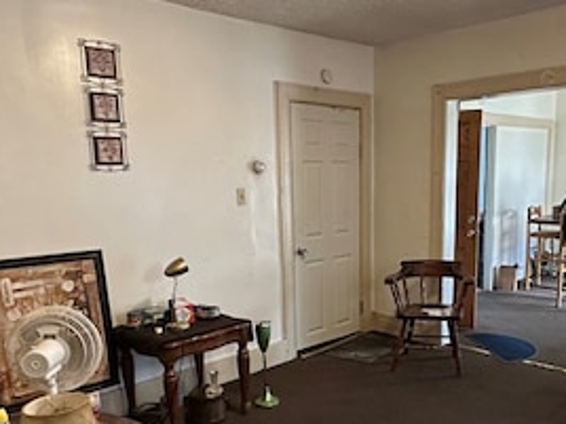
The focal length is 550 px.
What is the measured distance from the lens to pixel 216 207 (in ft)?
12.5

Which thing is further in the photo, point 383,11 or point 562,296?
point 562,296

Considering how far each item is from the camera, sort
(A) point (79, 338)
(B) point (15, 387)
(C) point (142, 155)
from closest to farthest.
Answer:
(A) point (79, 338)
(B) point (15, 387)
(C) point (142, 155)

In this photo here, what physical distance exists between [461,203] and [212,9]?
2.47 m

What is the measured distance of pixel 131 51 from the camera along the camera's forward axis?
344cm

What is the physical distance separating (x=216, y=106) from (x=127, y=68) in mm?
598

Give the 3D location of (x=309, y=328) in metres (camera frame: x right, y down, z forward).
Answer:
(0.24, 0.95, 4.39)

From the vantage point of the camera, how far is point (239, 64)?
3910mm

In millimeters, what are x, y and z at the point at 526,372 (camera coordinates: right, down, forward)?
(1757, 1155, 3664)

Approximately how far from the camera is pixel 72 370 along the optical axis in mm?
2009

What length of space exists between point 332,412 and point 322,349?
1.20 meters

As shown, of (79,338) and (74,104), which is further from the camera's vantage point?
(74,104)

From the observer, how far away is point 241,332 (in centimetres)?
328

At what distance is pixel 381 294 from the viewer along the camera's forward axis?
486 cm

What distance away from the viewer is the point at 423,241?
4.50 meters

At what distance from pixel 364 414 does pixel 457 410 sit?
563mm

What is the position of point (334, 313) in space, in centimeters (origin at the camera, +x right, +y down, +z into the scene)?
(47, 88, 462)

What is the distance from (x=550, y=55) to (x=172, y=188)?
8.65ft

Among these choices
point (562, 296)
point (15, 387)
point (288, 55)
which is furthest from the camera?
point (562, 296)

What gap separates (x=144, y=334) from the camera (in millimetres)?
3099

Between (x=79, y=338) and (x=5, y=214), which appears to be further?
(x=5, y=214)

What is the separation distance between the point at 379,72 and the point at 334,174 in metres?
0.98

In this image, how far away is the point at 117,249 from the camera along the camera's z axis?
3379 millimetres
